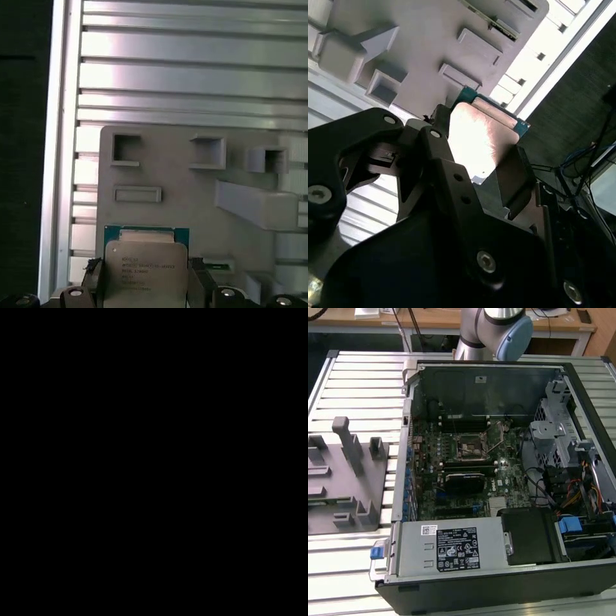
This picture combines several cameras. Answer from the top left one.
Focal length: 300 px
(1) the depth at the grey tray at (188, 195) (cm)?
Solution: 36.4 centimetres
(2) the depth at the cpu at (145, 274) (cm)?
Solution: 15.1 centimetres
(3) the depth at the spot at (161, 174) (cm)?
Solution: 36.2 centimetres
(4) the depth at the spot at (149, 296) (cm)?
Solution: 15.1 centimetres
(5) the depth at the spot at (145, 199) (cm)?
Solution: 34.7 centimetres
